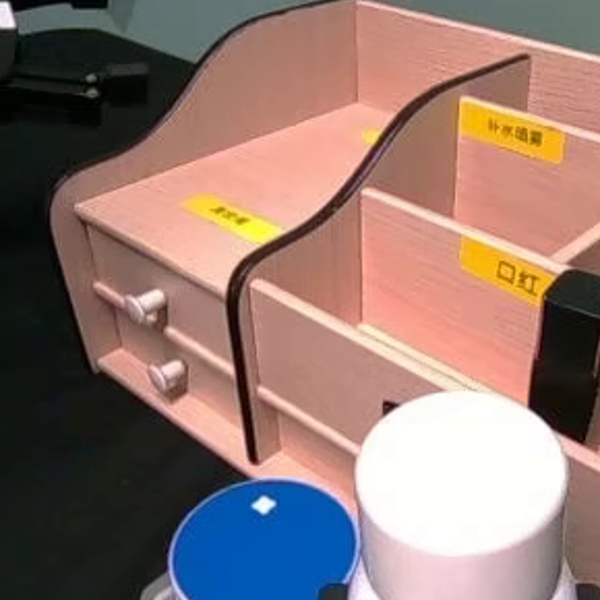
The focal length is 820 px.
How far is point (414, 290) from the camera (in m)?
0.309
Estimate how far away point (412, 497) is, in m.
0.123
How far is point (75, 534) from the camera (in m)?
0.301
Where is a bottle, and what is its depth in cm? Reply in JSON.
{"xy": [462, 576], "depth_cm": 11.8}
